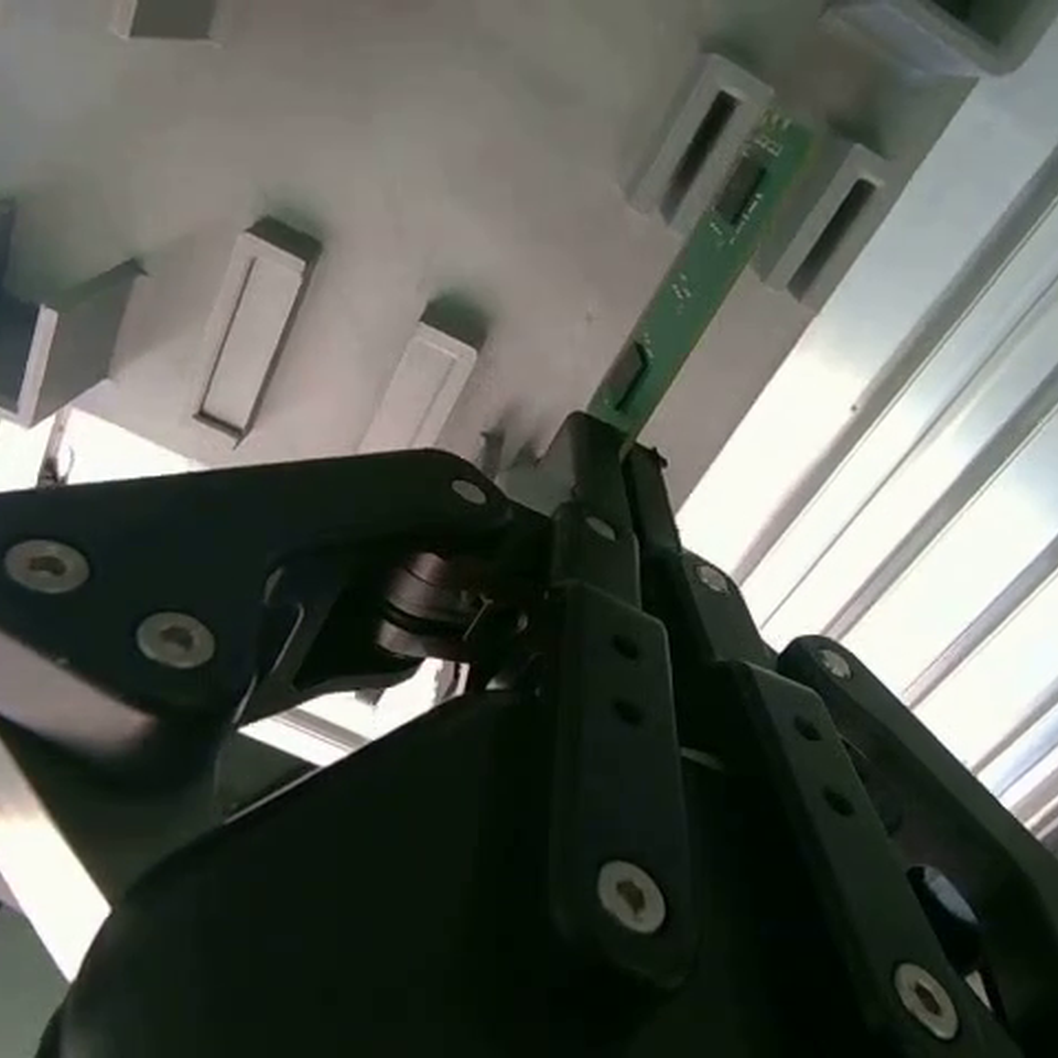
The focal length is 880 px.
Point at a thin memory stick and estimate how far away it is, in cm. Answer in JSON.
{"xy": [706, 278], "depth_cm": 16.2}
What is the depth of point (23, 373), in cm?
21.3
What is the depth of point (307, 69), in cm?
20.1
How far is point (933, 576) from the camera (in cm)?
27.0
